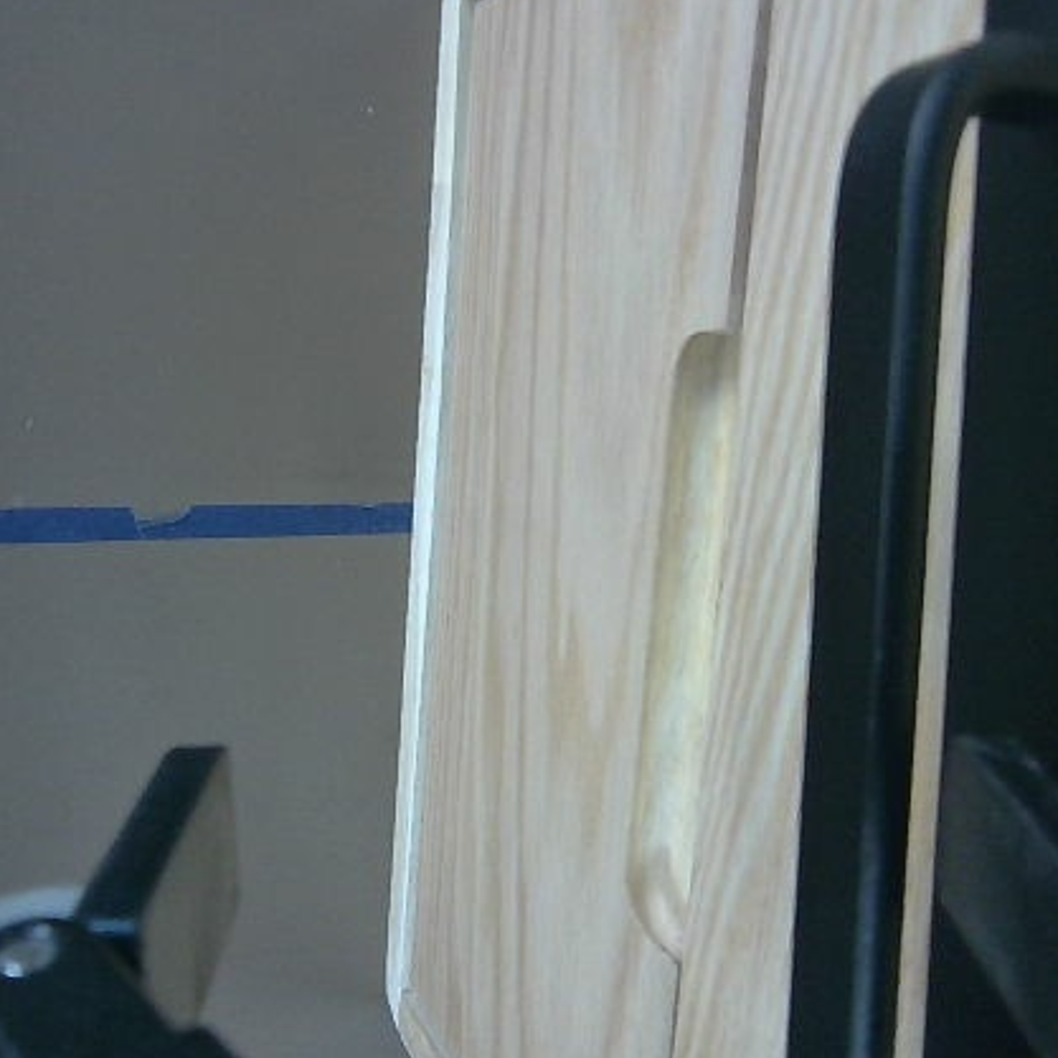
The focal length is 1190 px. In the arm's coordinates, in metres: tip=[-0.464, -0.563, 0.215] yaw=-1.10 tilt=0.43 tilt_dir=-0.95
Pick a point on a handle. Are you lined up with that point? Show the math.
Handle: at (863, 600)
Spot straight below the gripper: (255, 530)
Error right in the image: about 0.025 m
Error up in the image: about 0.028 m (as if seen from straight overhead; perspective puts the point's pixel below the landing spot)
Image right, in the arm's axes = (cos(yaw), sin(yaw)) = (cos(-1.10), sin(-1.10)) = (0.454, -0.891)
Image up, in the arm's axes = (-sin(yaw), cos(yaw)) = (0.891, 0.454)
Move = error right * image right + error up * image up = 0.025 * (0.454, -0.891) + 0.028 * (0.891, 0.454) = (0.036, -0.010) m
New position = tip + move = (-0.464, -0.563) + (0.036, -0.010) = (-0.428, -0.573) m
Distance to move = sqrt(0.036^2 + (-0.010)^2) = 0.037 m
Lined up (within 0.02 m)? 0.037 >= 0.02, so no
